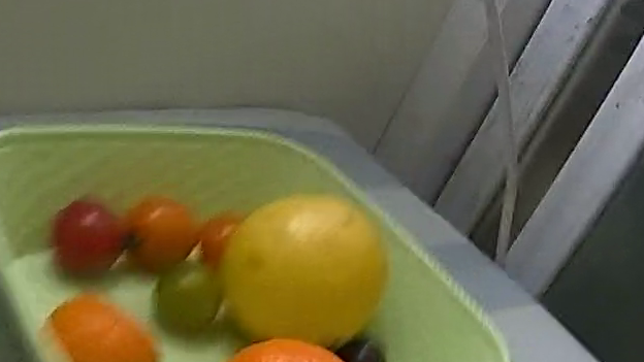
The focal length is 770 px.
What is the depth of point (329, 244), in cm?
28.5
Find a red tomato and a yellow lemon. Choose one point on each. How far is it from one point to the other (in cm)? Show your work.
Red tomato: at (86, 235), depth ≈ 30.1 cm
Yellow lemon: at (303, 267), depth ≈ 28.2 cm
Offset across the image ≈ 8.8 cm
Depth offset = 30.1 - 28.2 = 1.9 cm
Distance = √(offset across the image² + depth offset²) = √(8.8² + 1.9²) = 9.0 cm
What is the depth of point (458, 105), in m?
0.60
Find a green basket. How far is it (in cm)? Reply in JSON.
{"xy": [447, 356], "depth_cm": 30.5}
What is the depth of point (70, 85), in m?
0.43
